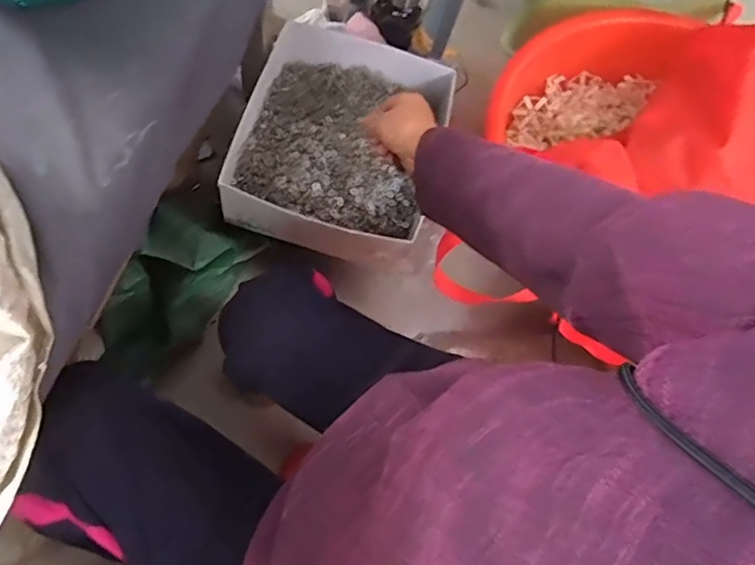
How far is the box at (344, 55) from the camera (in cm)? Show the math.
Endpoints: (374, 41), (305, 248)
Physical size ≈ 32.5 cm
Apparent size = √((374 − 305)² + (248 − 41)²) = 218 px
Focal length ≈ 550 px
Distance = focal length × physical size ÷ apparent size = 550 × 32.5 ÷ 218 = 82.0 cm
